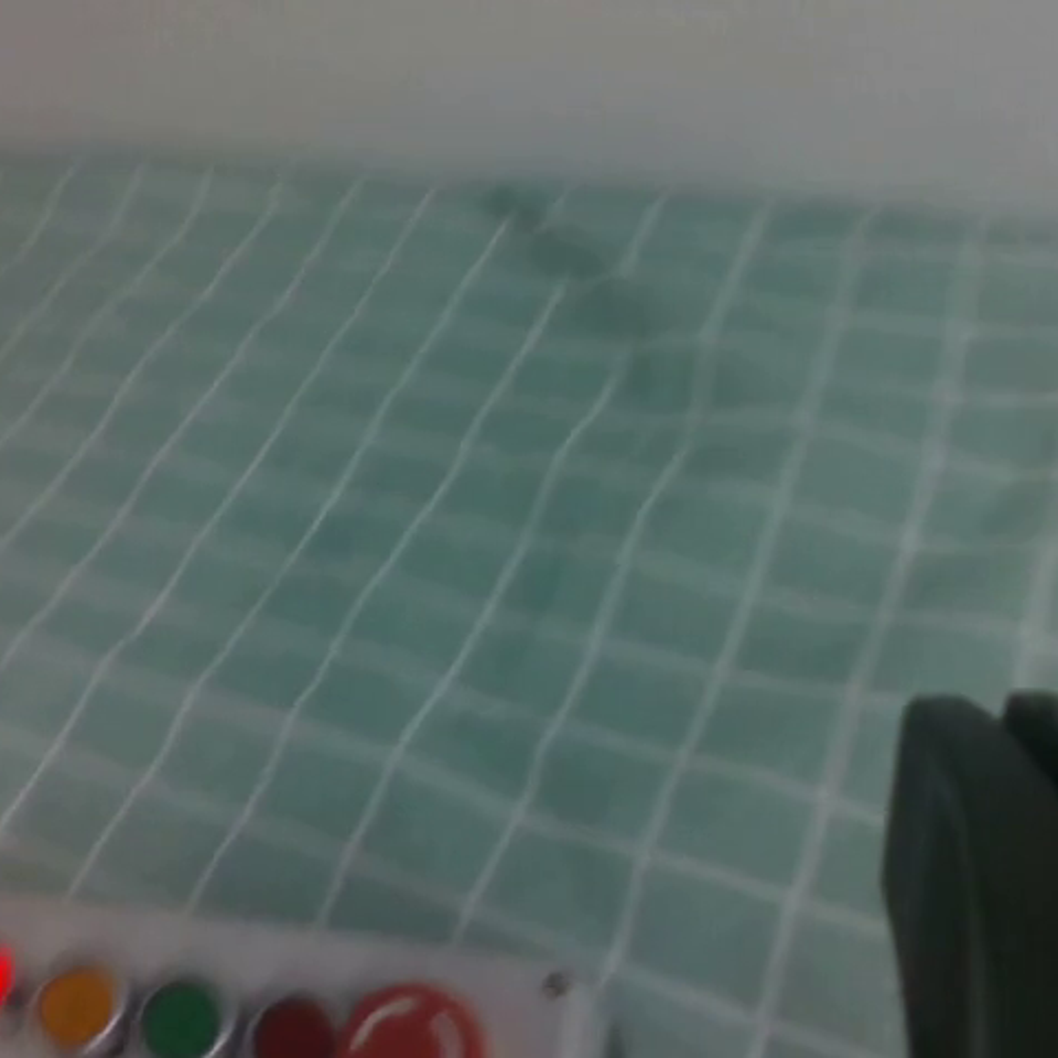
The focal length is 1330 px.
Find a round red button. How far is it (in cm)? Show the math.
Location: (415, 1019)
Opposite edges: (349, 1020), (477, 1020)
Apparent size = 477 - 349 = 128 px
Real size ≈ 3.3 cm
Depth = focal length * real size / apparent size = 1330 * 3.3 / 128 = 34.3 cm
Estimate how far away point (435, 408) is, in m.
0.602
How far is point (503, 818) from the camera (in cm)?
45.8
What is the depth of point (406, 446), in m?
0.591
